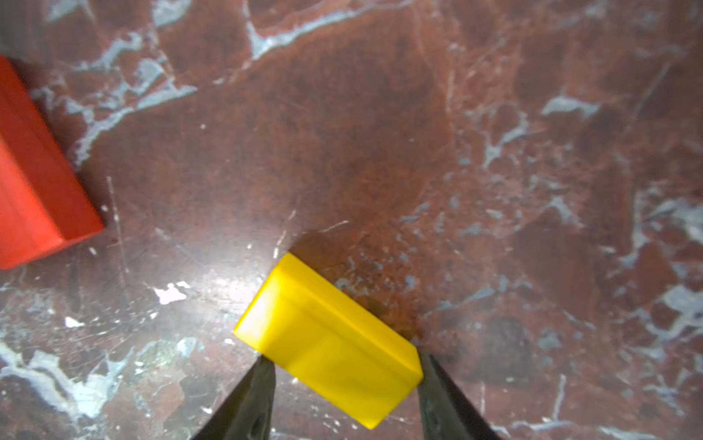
From the fingertips, the distance to the yellow block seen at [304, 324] comes to 0.03 m.
